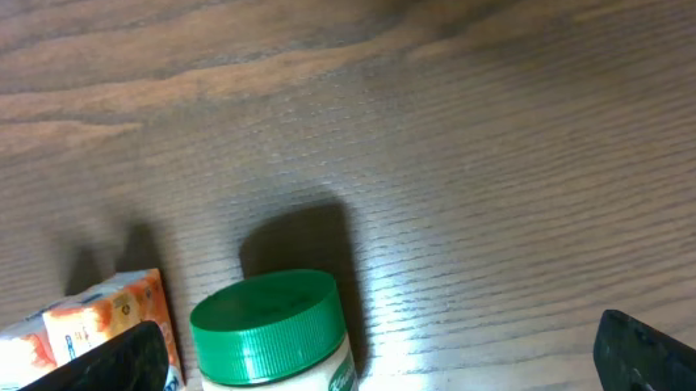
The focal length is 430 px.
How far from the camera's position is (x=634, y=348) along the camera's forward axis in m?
0.078

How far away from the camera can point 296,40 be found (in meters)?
0.204

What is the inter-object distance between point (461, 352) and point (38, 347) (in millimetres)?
199

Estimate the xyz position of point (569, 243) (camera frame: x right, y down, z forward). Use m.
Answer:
(0.110, 0.024, 0.204)

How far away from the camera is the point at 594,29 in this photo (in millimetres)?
186

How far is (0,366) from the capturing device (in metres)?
0.195

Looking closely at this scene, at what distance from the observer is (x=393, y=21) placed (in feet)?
0.646

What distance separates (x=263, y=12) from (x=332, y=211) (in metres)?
0.101

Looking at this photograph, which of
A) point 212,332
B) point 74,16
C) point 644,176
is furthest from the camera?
point 74,16

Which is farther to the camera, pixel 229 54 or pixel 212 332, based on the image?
pixel 229 54

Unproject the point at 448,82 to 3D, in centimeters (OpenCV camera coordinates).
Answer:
(4.8, -5.4, 19.9)

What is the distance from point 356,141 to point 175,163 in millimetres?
94

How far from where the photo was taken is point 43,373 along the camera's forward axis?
0.193m

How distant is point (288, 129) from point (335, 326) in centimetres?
9.7

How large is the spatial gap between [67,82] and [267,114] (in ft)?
0.342

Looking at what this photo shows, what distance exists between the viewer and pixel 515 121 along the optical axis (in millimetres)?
198

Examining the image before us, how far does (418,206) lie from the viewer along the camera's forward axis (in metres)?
0.211

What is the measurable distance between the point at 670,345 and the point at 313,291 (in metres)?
0.135

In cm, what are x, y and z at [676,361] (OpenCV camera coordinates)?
(5.5, 2.8, 6.7)

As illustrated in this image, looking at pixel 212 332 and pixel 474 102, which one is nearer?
pixel 212 332

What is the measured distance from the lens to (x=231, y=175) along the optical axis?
0.220 meters

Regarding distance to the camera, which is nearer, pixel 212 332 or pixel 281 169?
pixel 212 332

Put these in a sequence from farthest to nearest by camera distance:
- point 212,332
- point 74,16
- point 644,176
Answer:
point 74,16 → point 644,176 → point 212,332
